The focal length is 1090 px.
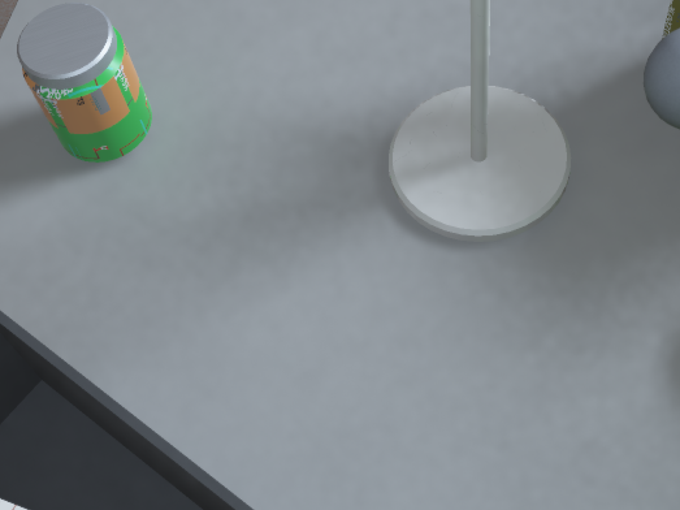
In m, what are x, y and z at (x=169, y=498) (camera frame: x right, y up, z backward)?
(-0.104, -0.149, -0.668)

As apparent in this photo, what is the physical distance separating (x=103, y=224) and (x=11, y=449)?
0.560 ft

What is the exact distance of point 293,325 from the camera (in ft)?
2.359

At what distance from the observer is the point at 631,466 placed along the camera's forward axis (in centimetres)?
65.2

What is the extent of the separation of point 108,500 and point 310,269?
0.649ft

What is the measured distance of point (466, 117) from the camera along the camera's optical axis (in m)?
0.768

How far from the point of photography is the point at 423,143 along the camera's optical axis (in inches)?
29.97

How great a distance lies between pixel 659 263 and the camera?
0.714 metres

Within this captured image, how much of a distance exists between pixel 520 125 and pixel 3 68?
40.7 centimetres

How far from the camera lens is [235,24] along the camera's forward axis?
851mm

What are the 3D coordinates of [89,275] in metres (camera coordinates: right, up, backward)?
(-0.174, -0.014, -0.754)

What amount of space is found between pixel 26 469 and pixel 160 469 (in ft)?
0.339

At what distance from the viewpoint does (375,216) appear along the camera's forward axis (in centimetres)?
75.3

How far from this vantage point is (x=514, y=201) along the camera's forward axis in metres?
0.731

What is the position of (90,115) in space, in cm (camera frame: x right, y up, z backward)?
(-17.1, 9.6, -74.4)

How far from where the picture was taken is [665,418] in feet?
2.177
